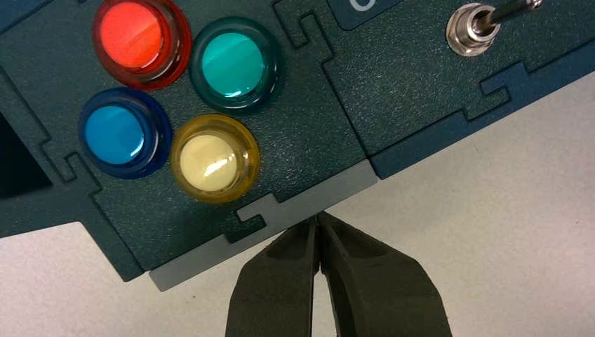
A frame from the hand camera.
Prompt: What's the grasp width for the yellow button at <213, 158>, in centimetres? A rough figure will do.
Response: 3 centimetres wide.

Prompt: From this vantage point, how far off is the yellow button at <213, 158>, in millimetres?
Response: Roughly 107 millimetres from the viewpoint.

